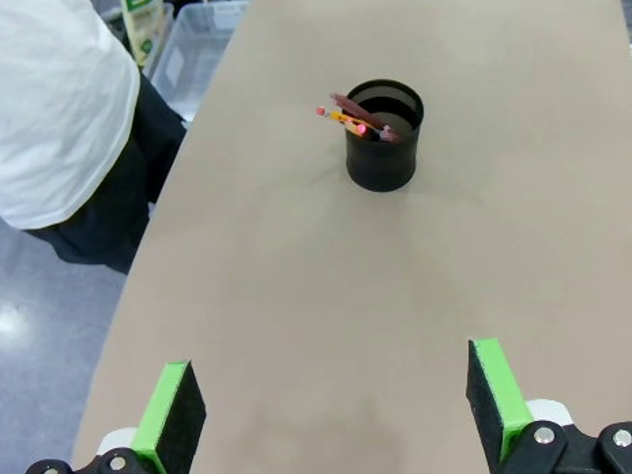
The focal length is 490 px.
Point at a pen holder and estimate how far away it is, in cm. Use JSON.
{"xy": [380, 166], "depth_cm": 50.9}
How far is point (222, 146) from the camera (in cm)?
60.0
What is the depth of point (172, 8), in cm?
198.5
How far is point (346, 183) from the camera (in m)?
0.56
